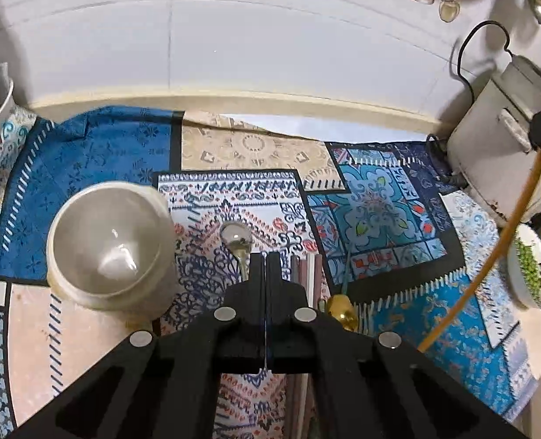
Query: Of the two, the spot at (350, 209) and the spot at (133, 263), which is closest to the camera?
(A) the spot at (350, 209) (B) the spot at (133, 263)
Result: (B) the spot at (133, 263)
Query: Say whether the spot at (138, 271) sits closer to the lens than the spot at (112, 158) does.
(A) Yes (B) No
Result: (A) Yes
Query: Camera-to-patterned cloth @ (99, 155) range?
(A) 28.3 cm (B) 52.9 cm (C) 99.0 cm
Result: (A) 28.3 cm
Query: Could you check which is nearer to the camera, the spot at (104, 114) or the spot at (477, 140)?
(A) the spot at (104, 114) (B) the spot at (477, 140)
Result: (A) the spot at (104, 114)
